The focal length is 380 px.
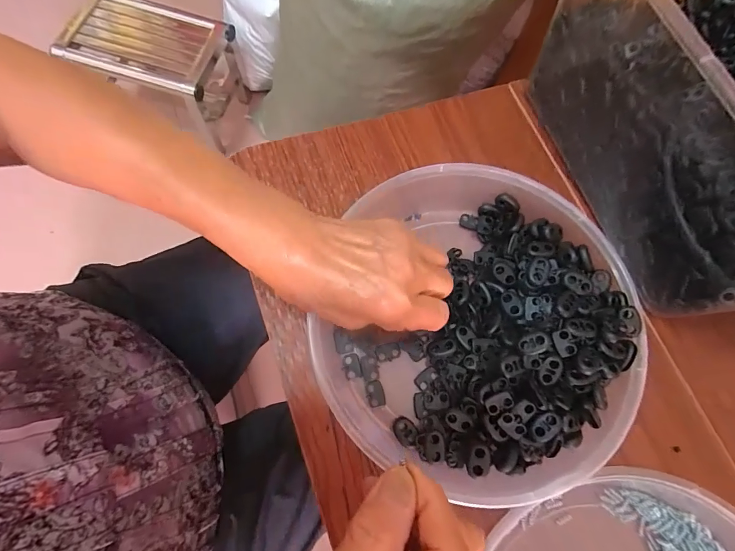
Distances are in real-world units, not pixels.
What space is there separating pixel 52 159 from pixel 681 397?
0.464 meters

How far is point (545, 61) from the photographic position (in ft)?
1.156

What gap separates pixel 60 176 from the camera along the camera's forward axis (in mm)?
243

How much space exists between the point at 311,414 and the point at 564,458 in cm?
16.9

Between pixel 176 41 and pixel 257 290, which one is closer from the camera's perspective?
pixel 257 290

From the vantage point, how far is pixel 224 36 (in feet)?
2.620

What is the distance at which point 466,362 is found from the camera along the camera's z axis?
27.8 cm

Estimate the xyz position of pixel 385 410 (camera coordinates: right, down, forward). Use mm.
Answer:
(12, 95, 270)

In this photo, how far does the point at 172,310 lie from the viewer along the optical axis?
39.6 centimetres

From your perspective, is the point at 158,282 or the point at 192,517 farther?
the point at 158,282

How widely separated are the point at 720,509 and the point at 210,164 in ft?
1.208

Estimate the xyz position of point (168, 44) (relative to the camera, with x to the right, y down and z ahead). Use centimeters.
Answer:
(-40.1, -46.6, 77.5)

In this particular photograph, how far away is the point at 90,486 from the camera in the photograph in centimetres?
21.7

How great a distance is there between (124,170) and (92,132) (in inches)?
1.05

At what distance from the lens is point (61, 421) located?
0.698 feet

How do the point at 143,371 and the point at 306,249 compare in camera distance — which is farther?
the point at 143,371

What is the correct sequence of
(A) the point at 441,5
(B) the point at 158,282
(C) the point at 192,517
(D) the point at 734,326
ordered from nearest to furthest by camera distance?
(C) the point at 192,517 → (D) the point at 734,326 → (B) the point at 158,282 → (A) the point at 441,5

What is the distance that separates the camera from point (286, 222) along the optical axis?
0.217 m

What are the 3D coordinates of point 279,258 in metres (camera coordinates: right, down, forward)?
(-0.050, -0.010, 0.216)

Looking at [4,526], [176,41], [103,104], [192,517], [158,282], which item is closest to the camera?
[4,526]

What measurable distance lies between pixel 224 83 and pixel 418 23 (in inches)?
25.40

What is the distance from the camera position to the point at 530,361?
25.5 cm

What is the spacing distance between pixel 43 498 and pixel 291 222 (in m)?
0.189
